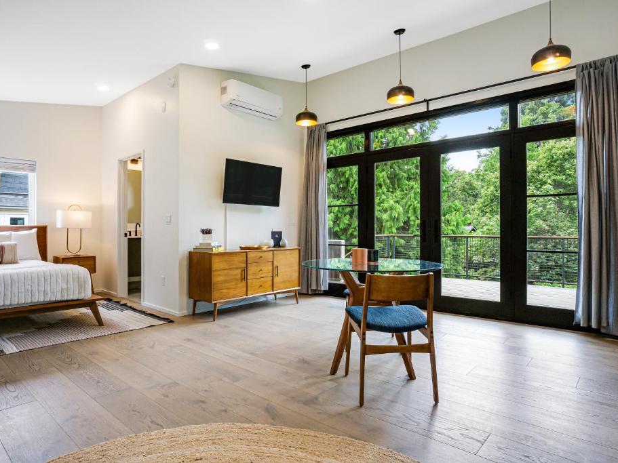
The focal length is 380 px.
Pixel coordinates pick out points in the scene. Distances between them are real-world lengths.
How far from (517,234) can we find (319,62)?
3.11m

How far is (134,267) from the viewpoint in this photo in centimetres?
651

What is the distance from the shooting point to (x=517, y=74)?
3.97 meters

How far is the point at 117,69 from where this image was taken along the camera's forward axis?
4.49 meters

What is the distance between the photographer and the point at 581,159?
3.58 metres

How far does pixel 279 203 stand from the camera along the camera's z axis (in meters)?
5.44

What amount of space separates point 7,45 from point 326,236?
13.6 ft

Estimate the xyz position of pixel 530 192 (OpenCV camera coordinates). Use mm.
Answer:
(2270, -397, 3980)

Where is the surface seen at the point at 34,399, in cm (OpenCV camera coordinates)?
(-160, 98, 218)

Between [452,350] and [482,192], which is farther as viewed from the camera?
[482,192]

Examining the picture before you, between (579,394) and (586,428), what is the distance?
46 cm

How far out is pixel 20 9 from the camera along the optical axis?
123 inches

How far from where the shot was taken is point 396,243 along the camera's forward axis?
16.3 feet

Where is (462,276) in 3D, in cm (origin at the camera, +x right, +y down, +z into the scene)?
(176, 52, 443)

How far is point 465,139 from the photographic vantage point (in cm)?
436

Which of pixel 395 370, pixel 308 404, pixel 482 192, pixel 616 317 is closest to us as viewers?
pixel 308 404

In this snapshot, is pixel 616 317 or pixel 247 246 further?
pixel 247 246

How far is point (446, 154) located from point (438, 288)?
1580mm

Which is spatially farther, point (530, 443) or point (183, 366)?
point (183, 366)

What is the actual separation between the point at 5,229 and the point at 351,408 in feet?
17.9

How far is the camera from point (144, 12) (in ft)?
10.9

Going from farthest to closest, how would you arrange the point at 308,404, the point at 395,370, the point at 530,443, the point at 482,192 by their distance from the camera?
the point at 482,192
the point at 395,370
the point at 308,404
the point at 530,443

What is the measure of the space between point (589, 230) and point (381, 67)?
302 cm
